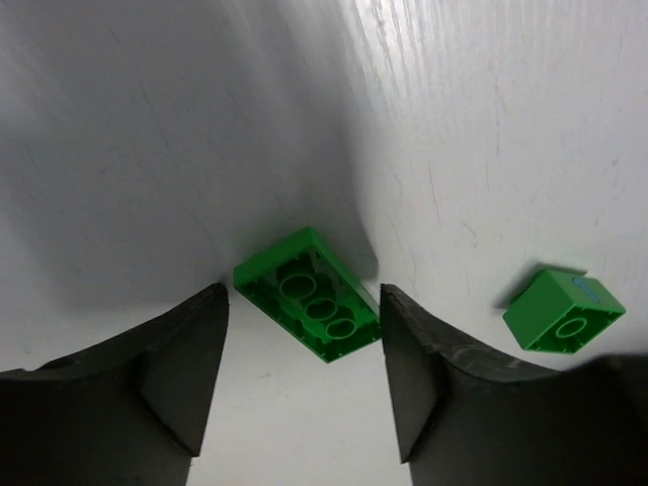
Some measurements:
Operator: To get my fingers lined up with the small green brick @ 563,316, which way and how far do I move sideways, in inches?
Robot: right by 4.1 inches
